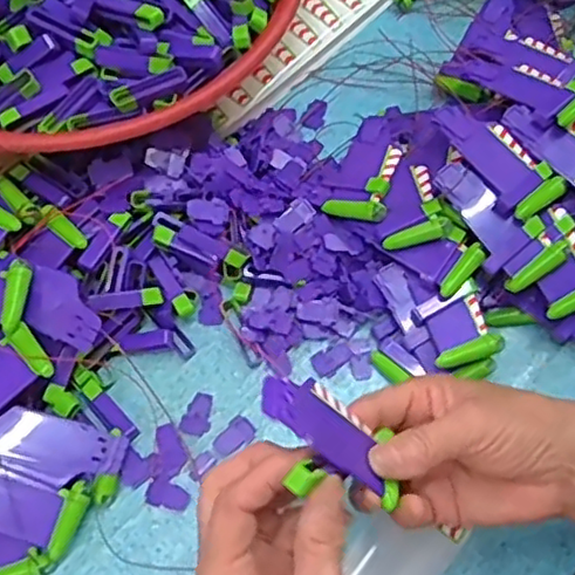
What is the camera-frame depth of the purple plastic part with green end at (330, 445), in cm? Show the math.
Opposite edges: (308, 379), (307, 495)
True span parallel to the image plane ≈ 5.3 cm
Span in the image = sqrt((308 - 307)^2 + (495 - 379)^2) = 116 px
Focal length ≈ 700 px
Depth = focal length * true span / span in the image = 700 * 5.3 / 116 = 32.0 cm
